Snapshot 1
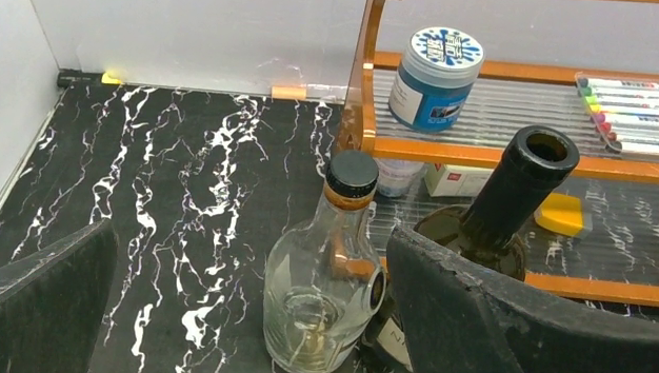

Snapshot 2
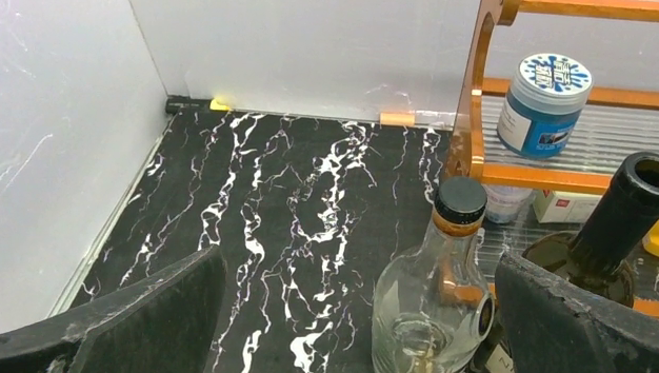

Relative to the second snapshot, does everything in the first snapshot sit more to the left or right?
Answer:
Left
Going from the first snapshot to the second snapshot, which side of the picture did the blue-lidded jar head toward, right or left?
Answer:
Right
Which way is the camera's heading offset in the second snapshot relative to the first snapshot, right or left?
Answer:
Left
